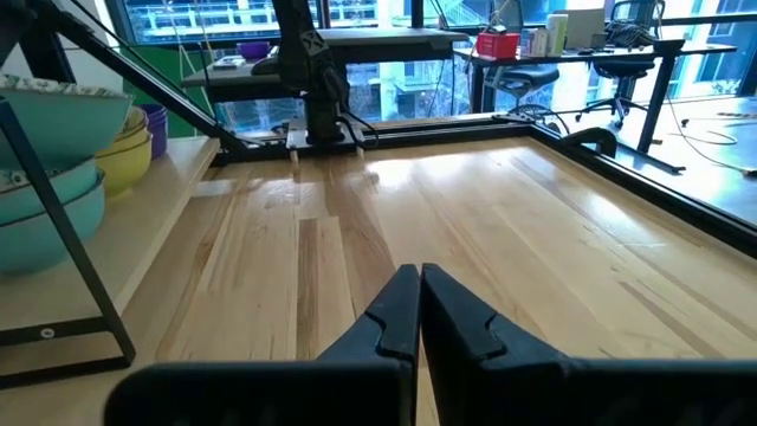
[request] In the direction the gripper is pointing, how far off is the teal bowl at (32,252)? I need it in cm.
[reply] about 13.6 cm
[request] Operator question: is the teal bowl at (32,252) to the gripper's left in this view? (yes/no)
[reply] yes
